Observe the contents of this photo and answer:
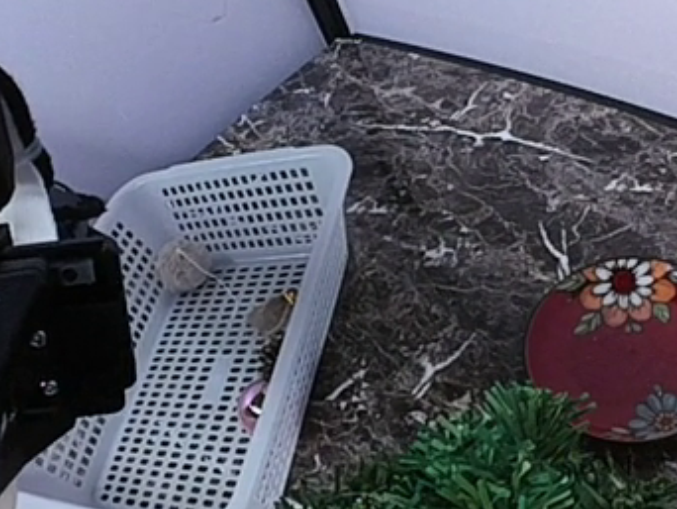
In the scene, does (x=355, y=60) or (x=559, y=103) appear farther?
(x=355, y=60)

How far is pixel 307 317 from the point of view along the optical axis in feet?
1.502

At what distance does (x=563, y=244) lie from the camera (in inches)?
21.59

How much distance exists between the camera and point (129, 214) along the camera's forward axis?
0.658 metres

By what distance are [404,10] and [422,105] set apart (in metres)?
0.175

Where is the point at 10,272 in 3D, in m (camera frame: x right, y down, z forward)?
(-0.119, 0.005, 0.227)

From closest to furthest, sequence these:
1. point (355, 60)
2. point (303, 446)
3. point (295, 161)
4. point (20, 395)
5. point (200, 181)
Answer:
point (20, 395) < point (303, 446) < point (295, 161) < point (200, 181) < point (355, 60)

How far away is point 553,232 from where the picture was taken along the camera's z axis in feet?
1.837

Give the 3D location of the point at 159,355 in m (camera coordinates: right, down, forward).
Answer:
(-0.172, 0.095, 0.629)

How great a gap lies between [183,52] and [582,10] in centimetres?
50.0

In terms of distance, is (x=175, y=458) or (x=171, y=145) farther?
(x=171, y=145)

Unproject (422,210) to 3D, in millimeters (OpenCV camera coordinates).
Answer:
(79, -41, 637)

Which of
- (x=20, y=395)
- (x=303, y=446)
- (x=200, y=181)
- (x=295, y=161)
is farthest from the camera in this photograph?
(x=200, y=181)

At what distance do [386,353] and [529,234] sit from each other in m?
0.161

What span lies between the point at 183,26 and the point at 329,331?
1.587 ft

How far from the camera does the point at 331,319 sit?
1.926ft

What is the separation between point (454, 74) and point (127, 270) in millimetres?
427

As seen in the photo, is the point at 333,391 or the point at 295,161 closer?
the point at 333,391

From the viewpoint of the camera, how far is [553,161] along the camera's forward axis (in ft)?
2.026

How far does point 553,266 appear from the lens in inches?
21.12

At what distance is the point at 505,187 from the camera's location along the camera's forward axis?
2.021 ft

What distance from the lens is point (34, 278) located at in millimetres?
226

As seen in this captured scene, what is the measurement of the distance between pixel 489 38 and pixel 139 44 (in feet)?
1.406
